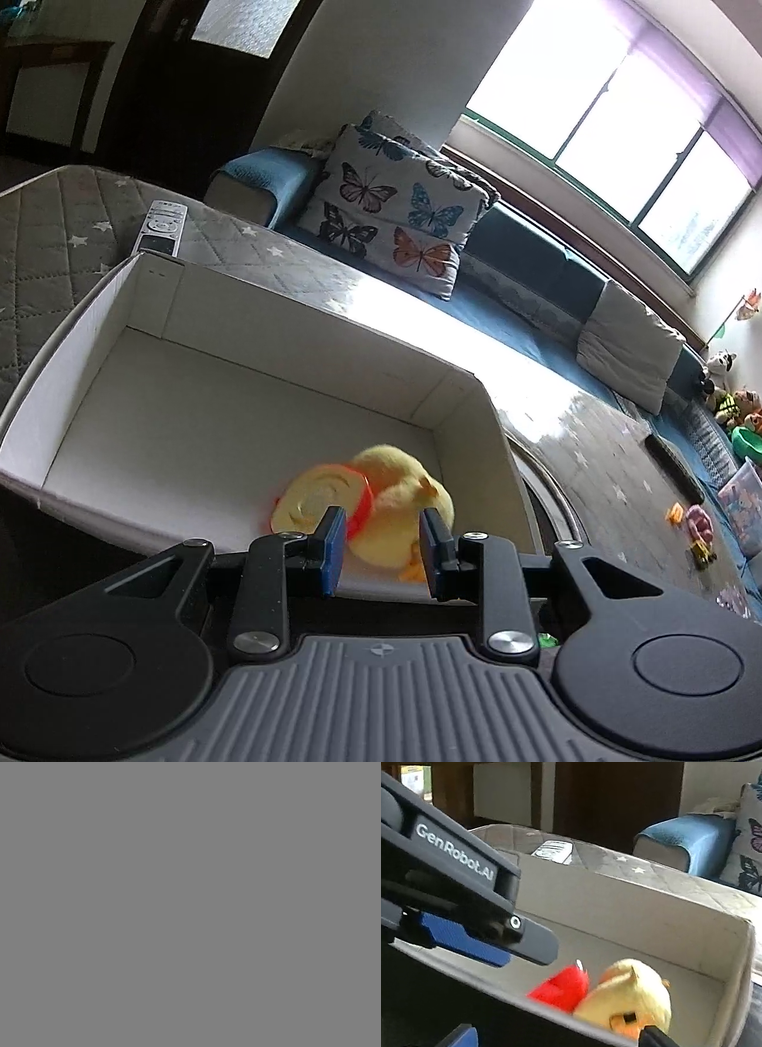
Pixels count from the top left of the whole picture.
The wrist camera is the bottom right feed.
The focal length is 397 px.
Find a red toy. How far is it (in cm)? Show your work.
Location: (561, 989)
Edges: (550, 975), (575, 1008)
Size in the image = sqrt((575 - 550)^2 + (1008 - 975)^2) = 41 px
Actual size: about 2.8 cm
Distance from the camera = focal length * actual size / size in the image = 397 * 2.8 / 41 = 27.1 cm
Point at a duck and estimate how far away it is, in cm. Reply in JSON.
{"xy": [627, 1000], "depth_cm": 24.1}
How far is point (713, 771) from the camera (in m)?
1.74
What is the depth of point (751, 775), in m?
1.63
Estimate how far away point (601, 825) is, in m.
2.46
